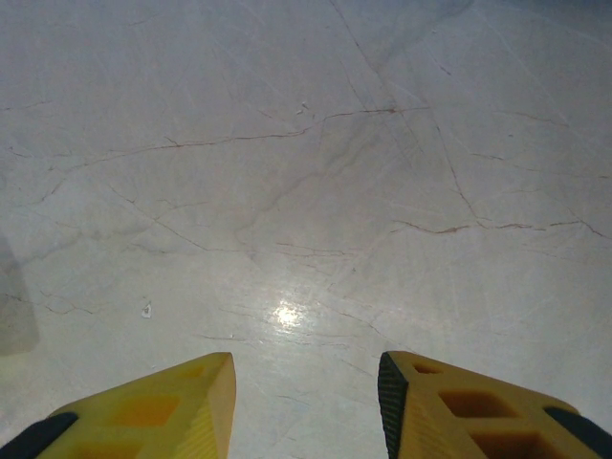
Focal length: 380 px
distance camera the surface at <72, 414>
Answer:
6.2 cm.
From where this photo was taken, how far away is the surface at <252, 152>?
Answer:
16.5 cm.
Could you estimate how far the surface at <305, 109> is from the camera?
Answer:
15.4 cm.
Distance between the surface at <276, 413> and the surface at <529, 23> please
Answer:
20.6 cm.
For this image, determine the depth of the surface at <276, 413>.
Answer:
20.1 cm.
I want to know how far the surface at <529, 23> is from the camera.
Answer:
12.8 cm.
